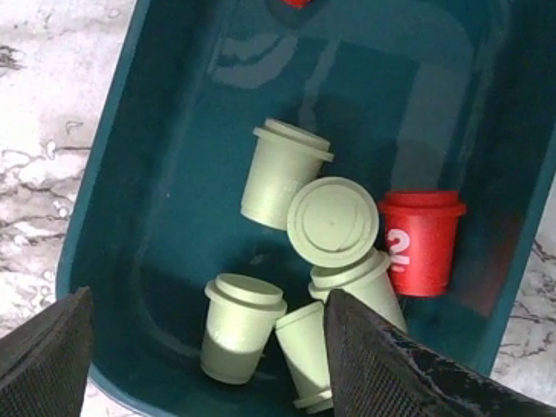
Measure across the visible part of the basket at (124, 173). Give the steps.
Real span ~ 16.3 cm
Edge pixels: (117, 69), (544, 203)
Span in pixels = sqrt((544 - 117)**2 + (203 - 69)**2) = 448 px
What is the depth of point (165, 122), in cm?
28.1
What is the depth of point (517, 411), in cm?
7.7
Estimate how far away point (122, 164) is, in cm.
25.0
